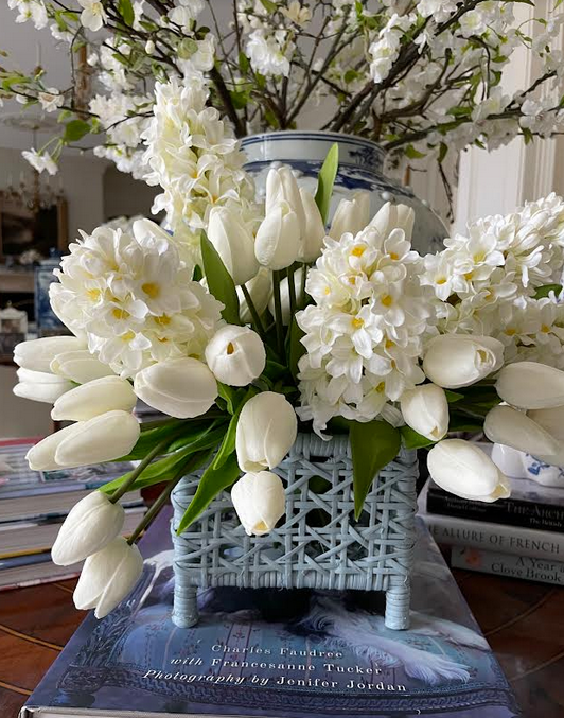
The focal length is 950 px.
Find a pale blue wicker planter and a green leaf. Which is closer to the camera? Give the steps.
Pale blue wicker planter: at (305, 533), depth ≈ 66.5 cm
Green leaf: at (370, 455), depth ≈ 59.9 cm
Comparison: 59.9 < 66.5
Closer to the camera: green leaf
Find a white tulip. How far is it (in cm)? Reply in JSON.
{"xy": [94, 400], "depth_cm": 57.6}
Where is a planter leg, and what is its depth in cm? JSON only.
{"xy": [398, 606], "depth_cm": 68.0}
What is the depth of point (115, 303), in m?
0.524
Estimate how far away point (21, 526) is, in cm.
80.5
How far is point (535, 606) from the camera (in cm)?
77.9
